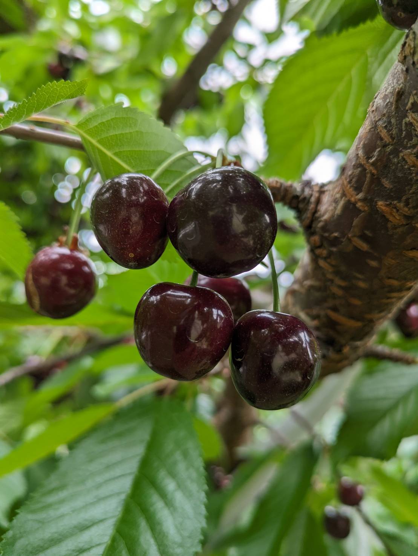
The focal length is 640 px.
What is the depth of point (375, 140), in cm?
14.4
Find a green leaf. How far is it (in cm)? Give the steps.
Pixel: (324, 96)
Opposite edges: (266, 172), (380, 18)
Apparent size = √((380 − 266)² + (172 − 18)²) = 192 px
Physical size ≈ 6.5 cm
Distance = focal length × physical size / apparent size = 640 × 6.5 / 192 = 21.7 cm
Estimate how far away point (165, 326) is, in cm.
14.7
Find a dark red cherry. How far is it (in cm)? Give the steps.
Pixel: (222, 222)
Opposite edges: (187, 263), (259, 179)
Apparent size = √((259 − 187)² + (263 − 179)²) = 111 px
Physical size ≈ 2.4 cm
Distance = focal length × physical size / apparent size = 640 × 2.4 / 111 = 13.8 cm
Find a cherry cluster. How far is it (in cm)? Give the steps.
Pixel: (206, 299)
Opposite edges: (92, 208), (317, 375)
Apparent size = √((317 − 92)² + (375 − 208)²) = 280 px
Physical size ≈ 6.5 cm
Distance = focal length × physical size / apparent size = 640 × 6.5 / 280 = 14.9 cm
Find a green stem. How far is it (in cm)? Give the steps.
Pixel: (77, 209)
Opposite edges: (68, 246), (91, 168)
Apparent size = √((91 − 68)² + (246 − 168)²) = 81 px
Physical size ≈ 2.4 cm
Distance = focal length × physical size / apparent size = 640 × 2.4 / 81 = 19.0 cm
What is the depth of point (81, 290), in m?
0.183
